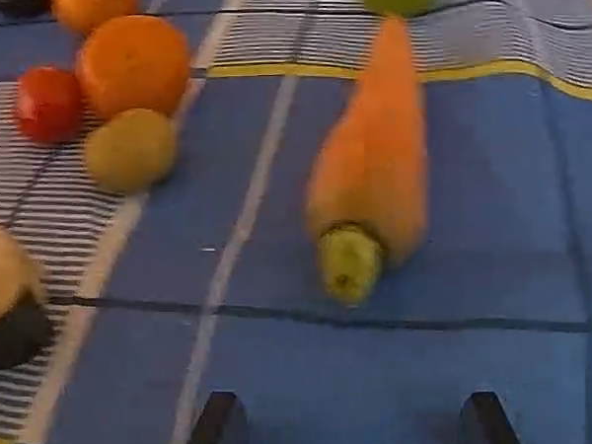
[request] With the red tomato at x=48, y=101 as reference, answer right or left: where is the carrot in the image?
[reply] Right.
[request] In the displayed image, does the carrot lie down or up relative to the red tomato at x=48, y=101?
[reply] Down.
[request] Is the carrot more than 1.6 centimetres in width? (yes/no)
[reply] Yes.
